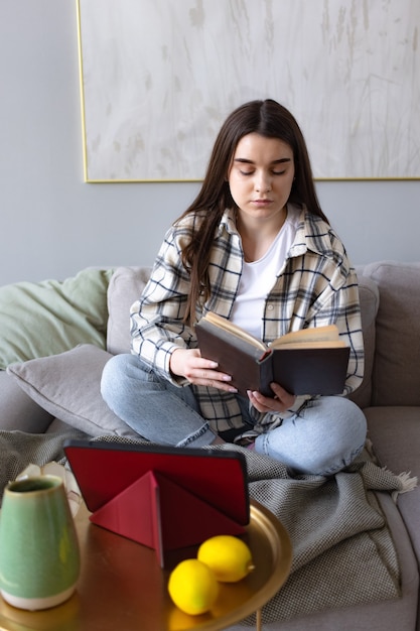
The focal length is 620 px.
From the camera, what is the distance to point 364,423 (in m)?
1.41

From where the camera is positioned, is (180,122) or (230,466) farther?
(180,122)

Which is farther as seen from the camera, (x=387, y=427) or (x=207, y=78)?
(x=207, y=78)

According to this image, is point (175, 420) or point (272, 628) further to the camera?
point (175, 420)

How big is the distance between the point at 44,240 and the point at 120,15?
0.78 metres

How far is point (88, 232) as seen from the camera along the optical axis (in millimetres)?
2182

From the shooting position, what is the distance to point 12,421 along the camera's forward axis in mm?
1556

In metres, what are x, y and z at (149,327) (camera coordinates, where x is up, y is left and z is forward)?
(-0.03, 0.15, 1.54)

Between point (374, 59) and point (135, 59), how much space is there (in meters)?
0.79

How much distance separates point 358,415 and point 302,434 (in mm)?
139

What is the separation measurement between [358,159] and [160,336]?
41.8 inches

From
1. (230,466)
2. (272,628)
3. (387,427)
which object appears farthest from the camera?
(387,427)

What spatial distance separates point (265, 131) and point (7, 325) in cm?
97

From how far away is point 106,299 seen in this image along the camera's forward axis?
6.36 ft

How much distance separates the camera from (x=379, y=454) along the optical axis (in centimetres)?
155

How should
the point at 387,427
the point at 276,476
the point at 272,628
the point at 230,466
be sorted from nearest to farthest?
the point at 230,466, the point at 272,628, the point at 276,476, the point at 387,427

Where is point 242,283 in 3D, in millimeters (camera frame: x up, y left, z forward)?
(79, -81, 1558)

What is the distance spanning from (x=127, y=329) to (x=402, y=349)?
812 mm

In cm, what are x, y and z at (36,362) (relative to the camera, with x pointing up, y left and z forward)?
(-12, 45, 160)

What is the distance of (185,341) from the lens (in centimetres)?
159

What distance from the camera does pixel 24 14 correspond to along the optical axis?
2004 millimetres

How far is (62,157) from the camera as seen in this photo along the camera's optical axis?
2117mm

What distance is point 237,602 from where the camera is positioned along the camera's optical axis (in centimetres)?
73
